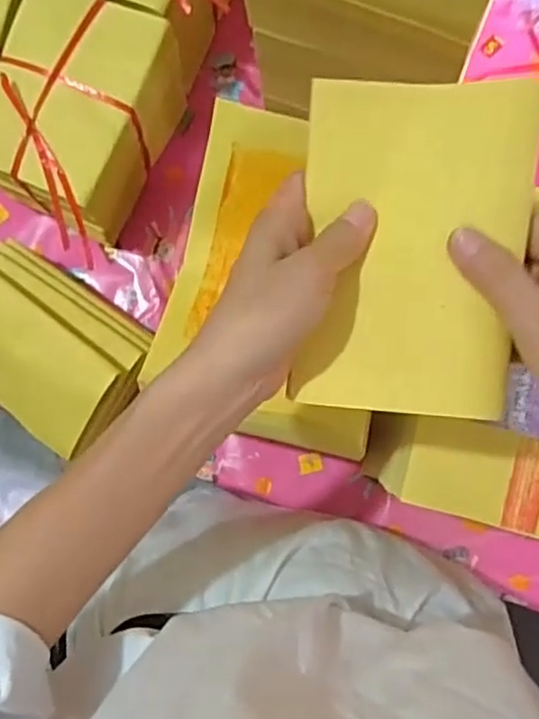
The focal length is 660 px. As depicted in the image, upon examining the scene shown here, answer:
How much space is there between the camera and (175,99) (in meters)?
0.623

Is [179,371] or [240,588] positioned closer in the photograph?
[179,371]

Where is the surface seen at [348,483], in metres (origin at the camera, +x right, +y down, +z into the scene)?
(0.072, 0.116, 0.608)

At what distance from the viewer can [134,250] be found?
2.093ft

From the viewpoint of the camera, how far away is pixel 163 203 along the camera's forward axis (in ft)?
2.127

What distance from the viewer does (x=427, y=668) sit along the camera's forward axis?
30.1 centimetres

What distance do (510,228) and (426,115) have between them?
2.75 inches

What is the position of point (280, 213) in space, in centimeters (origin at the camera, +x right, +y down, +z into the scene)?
(0.5, -7.0, 32.4)

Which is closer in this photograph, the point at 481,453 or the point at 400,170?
the point at 400,170

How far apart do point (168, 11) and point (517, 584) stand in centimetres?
57.6

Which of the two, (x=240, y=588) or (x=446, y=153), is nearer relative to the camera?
(x=446, y=153)

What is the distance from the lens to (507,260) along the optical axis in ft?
1.020

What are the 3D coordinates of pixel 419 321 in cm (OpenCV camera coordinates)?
(7.8, -1.9, 35.1)

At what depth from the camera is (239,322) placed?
292 mm

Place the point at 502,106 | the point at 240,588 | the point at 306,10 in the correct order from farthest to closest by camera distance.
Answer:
the point at 306,10
the point at 240,588
the point at 502,106

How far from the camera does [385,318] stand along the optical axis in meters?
0.353

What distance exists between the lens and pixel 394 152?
343 mm

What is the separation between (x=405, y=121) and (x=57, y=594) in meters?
0.292

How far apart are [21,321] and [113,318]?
77 mm

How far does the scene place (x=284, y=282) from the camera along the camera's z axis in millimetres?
298

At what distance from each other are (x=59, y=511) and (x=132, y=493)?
0.035 meters

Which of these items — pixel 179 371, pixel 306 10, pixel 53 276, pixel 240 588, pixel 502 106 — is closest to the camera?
pixel 179 371

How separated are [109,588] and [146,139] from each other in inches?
14.86
